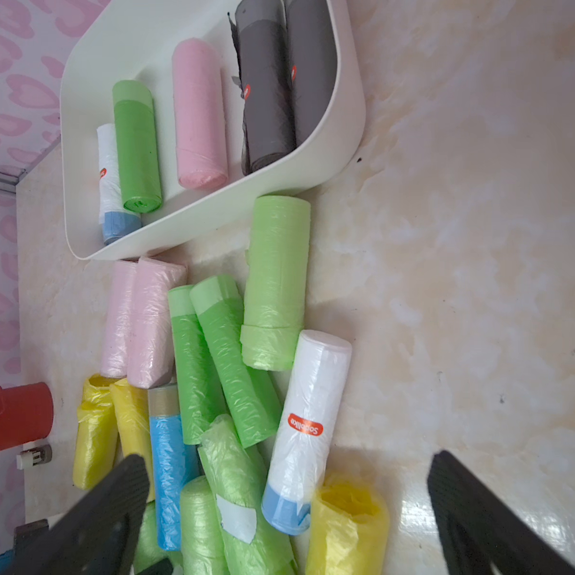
how much up/down does the arm need to go, in the tool frame, to face the pink roll at column 201, row 152 straight on
(in centimeters) 5.8 cm up in the tool frame.
Sideways adjustment for the pink roll at column 201, row 152? (in centimeters) Estimate: 8.1 cm to the left.
how far ahead along the gripper direction is the yellow roll at column 348, row 537
(in centimeters) The yellow roll at column 348, row 537 is 6.4 cm ahead.
Quick check: fingertips to the pink roll at column 201, row 152, along the approach axis, how far? (in centimeters) Still 27.4 cm.
Work out how much the end effector should move sideways and vertically to point at the yellow roll at column 348, row 537. (in centimeters) Move 4.5 cm to the right and 15.3 cm down to align with the yellow roll at column 348, row 537.
